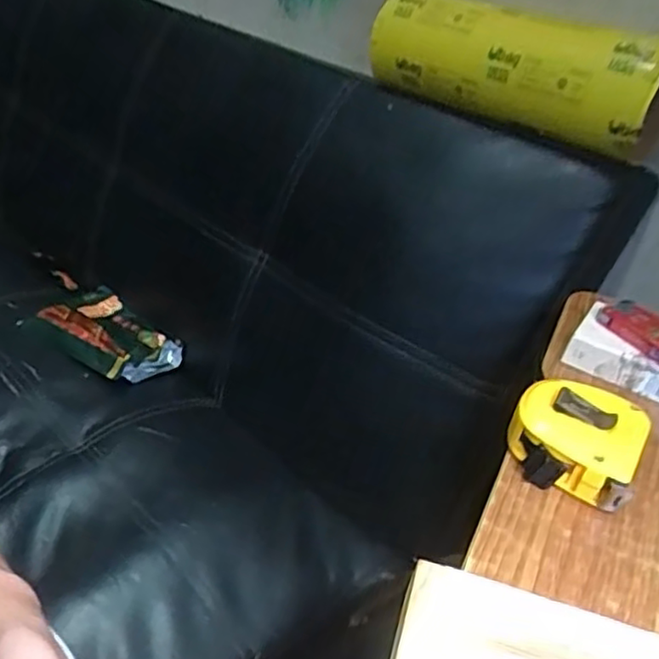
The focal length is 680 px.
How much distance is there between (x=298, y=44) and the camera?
3.500 ft

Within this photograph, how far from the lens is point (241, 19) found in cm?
114.2

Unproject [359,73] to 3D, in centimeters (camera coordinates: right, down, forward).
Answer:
(3.5, -32.7, 94.4)

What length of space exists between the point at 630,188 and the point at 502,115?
0.160m

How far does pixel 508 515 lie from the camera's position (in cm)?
35.0

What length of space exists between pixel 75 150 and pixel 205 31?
0.355 meters

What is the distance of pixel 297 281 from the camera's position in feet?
2.842

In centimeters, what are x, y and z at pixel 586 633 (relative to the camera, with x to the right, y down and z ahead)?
(10.3, 12.3, 26.7)

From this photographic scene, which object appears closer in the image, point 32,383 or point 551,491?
point 551,491

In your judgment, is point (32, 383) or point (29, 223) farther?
point (29, 223)

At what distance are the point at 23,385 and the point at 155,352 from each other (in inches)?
7.42

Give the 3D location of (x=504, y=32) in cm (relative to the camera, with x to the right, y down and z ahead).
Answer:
(16.4, -27.8, 70.8)

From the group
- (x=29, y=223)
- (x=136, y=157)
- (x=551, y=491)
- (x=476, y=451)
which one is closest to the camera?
(x=551, y=491)

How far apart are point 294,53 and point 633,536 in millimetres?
858

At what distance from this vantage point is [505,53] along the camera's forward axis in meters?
0.699

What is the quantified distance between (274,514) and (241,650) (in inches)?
7.30

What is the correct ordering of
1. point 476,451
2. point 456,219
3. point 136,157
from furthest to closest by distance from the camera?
point 136,157 → point 456,219 → point 476,451

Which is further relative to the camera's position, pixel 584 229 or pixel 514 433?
pixel 584 229

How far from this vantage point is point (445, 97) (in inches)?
31.86

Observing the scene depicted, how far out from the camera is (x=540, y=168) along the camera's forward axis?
71.4 cm

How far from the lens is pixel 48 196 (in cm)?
136.7

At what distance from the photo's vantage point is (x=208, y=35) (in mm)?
1135

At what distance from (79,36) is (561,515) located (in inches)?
53.05
